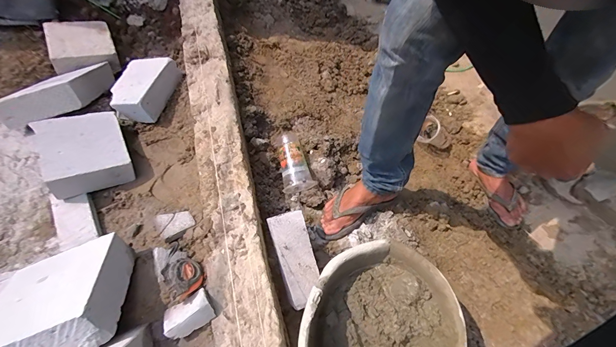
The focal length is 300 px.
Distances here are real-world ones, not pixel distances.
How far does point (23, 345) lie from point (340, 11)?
155.2cm

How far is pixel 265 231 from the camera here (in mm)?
688

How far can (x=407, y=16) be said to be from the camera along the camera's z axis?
378mm

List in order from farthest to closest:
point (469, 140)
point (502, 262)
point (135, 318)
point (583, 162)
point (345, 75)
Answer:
point (345, 75) > point (469, 140) > point (502, 262) > point (135, 318) > point (583, 162)

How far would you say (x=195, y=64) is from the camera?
852 mm

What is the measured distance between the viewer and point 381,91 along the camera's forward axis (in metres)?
0.481

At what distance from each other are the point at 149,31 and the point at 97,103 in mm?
530

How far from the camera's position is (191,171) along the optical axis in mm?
693

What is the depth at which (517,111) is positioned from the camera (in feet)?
1.125

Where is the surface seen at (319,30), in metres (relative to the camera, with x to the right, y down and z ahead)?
(0.051, -0.634, 1.316)

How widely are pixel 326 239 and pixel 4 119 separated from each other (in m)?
0.814

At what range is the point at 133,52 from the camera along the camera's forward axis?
1.133 meters

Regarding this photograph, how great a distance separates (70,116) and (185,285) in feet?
1.706

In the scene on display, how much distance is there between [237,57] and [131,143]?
0.438m

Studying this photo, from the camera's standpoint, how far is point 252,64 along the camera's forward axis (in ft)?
3.282

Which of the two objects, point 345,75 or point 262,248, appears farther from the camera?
point 345,75

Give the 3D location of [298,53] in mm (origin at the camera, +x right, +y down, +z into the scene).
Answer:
(-36, -452, 1119)

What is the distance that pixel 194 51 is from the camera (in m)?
0.882

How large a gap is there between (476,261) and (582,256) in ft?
1.165

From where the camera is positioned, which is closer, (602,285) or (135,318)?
(135,318)

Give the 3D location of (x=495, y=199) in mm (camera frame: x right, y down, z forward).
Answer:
(568, 80, 902)

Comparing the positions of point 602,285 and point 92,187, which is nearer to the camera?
point 92,187

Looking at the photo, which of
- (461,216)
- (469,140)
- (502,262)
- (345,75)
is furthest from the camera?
(345,75)
